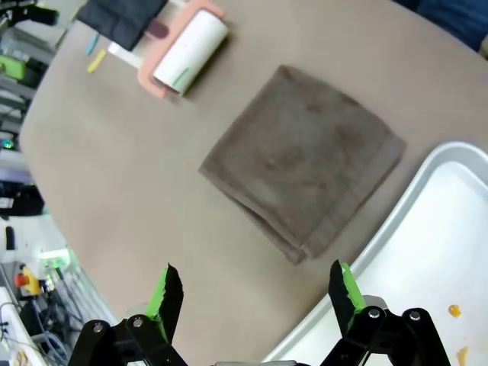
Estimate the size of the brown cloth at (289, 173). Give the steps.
Real size ≈ 16.8 cm
Opposite edges: (255, 215), (352, 98)
Size in the image = √((352 - 255)² + (215 - 98)²) = 152 px
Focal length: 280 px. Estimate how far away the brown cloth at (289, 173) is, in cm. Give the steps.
Distance from the camera = focal length × real size / size in the image = 280 × 16.8 / 152 = 30.9 cm
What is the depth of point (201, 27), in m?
0.29
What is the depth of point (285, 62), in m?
0.31
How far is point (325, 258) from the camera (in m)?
0.27
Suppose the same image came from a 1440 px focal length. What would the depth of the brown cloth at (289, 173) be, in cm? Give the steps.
Distance from the camera = focal length × real size / size in the image = 1440 × 16.8 / 152 = 159.2 cm
